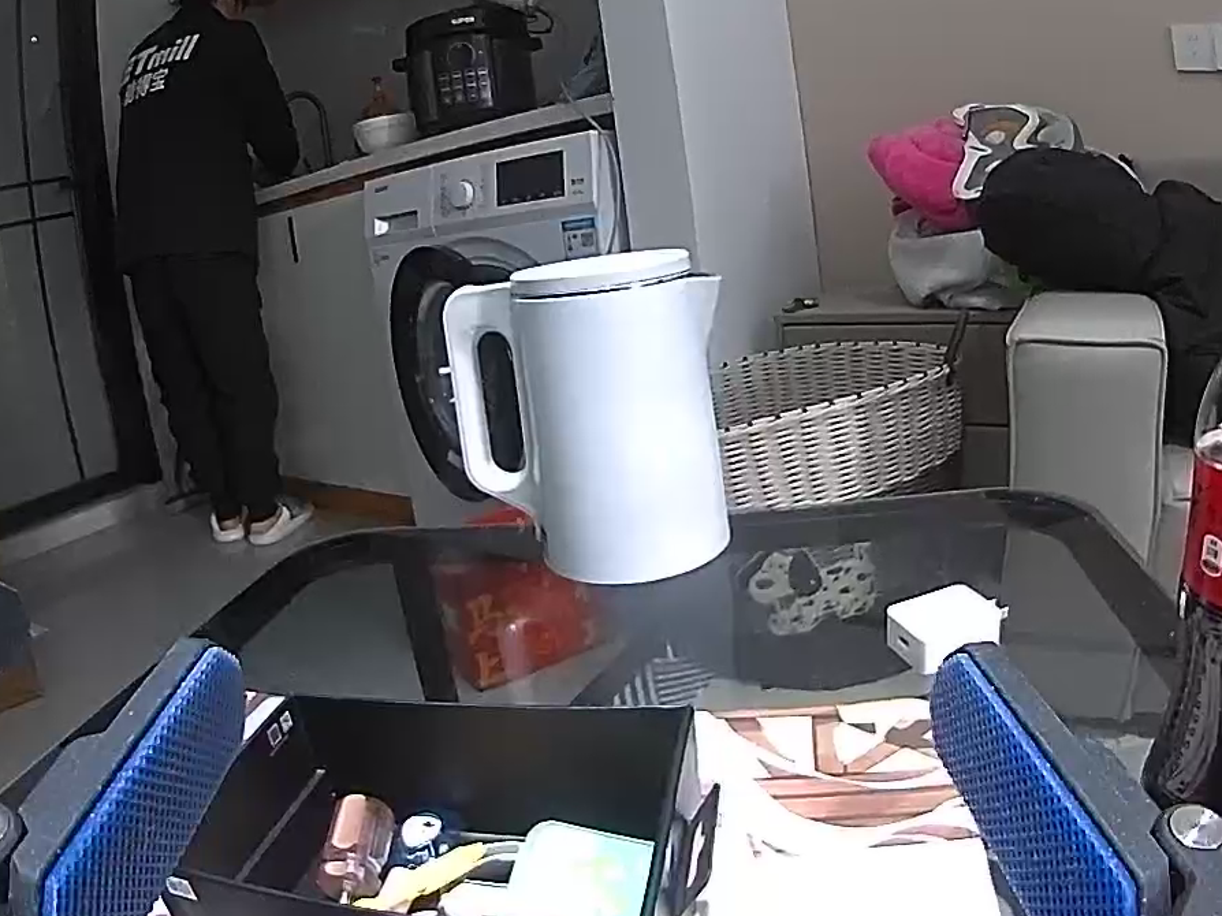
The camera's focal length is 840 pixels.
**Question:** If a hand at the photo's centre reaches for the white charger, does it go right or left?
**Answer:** right

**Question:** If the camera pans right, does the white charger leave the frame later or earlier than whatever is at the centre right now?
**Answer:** later

